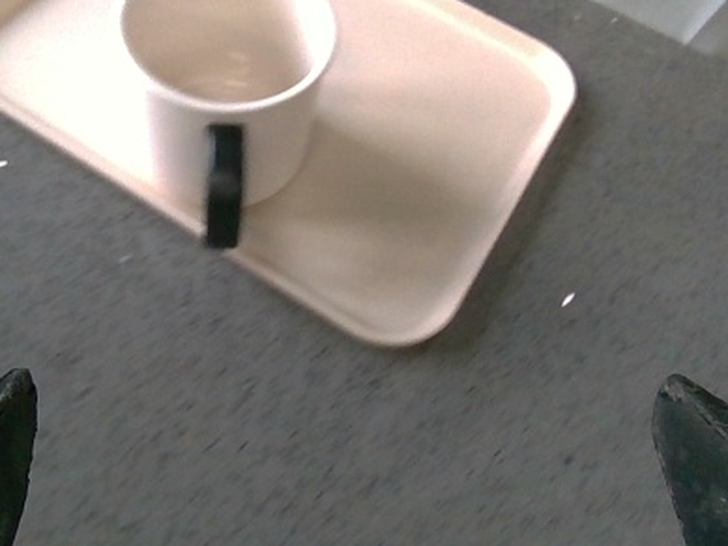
[request] Of pixel (x=137, y=260) and pixel (x=103, y=6), which has the smaller depth? Return JSON.
[reply] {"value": "pixel (x=137, y=260)"}
[request] Estimate the real-world distance between pixel (x=135, y=429) and pixel (x=103, y=109). I need it in mm. Return JSON.
[reply] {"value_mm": 160}
[request] Is pixel (x=135, y=429) less than 540 mm out from the lens? Return JSON.
[reply] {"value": true}
[request] How far does the camera sit from pixel (x=103, y=109)? I need it in mm. Return JSON.
[reply] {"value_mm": 354}
